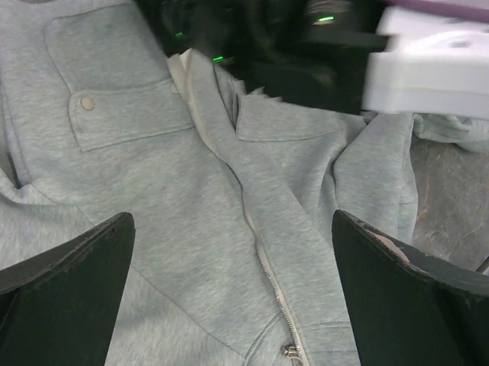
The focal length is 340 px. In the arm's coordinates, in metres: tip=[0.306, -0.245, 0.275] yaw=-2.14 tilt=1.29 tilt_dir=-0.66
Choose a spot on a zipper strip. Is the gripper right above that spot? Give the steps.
Zipper strip: pixel (180, 75)
Where the gripper would land: (170, 279)
Error right in the image ≈ -0.005 m (as if seen from straight overhead; perspective puts the point's pixel right of the landing spot)
Error up in the image ≈ 0.260 m
Image right, in the arm's axes = (cos(yaw), sin(yaw)) = (cos(-2.14), sin(-2.14)) = (-0.539, -0.842)
Image up, in the arm's axes = (-sin(yaw), cos(yaw)) = (0.842, -0.539)
Move = error right × image right + error up × image up = -0.005 × (-0.539, -0.842) + 0.260 × (0.842, -0.539) = (0.222, -0.136) m
New position = tip + move = (0.306, -0.245) + (0.222, -0.136) = (0.528, -0.381) m
Length of the move = √(0.222² + (-0.136)²) = 0.260 m
Lined up (within 0.02 m)? 0.260 ≥ 0.02, so no
